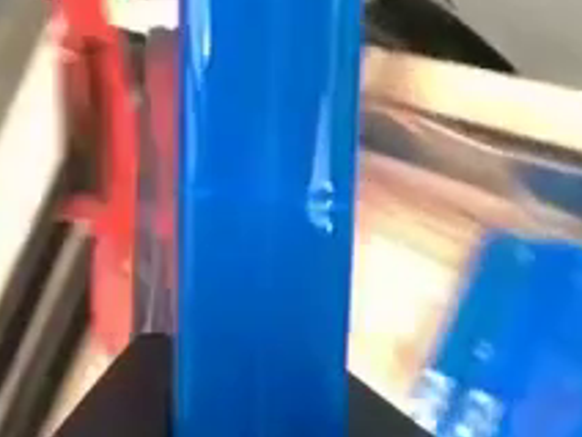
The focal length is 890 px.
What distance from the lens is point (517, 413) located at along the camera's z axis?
321 millimetres

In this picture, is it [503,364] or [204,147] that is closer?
[204,147]

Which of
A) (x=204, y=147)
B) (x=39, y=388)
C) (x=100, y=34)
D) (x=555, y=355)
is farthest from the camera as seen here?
(x=39, y=388)

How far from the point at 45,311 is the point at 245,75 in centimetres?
49.2

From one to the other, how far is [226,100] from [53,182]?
1.705ft

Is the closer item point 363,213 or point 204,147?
point 204,147

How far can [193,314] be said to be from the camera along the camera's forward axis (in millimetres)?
64

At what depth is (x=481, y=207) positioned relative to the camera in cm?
38.5

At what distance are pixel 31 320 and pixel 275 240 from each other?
0.499 meters

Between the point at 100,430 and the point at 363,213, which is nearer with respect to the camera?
the point at 100,430

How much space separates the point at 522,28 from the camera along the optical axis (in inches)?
59.22

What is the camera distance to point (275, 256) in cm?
6.4

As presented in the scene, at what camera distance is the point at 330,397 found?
0.066 metres

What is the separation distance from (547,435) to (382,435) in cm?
25.0

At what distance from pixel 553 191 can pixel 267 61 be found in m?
0.318

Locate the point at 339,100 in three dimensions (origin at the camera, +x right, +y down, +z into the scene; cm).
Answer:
(0.3, -0.8, 6.3)

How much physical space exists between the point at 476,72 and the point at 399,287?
0.097 m

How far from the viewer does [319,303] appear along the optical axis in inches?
2.55

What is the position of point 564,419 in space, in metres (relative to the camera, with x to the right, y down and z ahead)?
(0.086, 0.065, 0.309)

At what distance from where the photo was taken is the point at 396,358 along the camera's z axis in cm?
39.0

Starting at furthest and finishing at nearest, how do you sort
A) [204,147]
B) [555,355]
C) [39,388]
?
[39,388] → [555,355] → [204,147]

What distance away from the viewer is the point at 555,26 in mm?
1474

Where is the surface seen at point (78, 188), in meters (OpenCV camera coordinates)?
(-0.097, -0.014, 0.394)
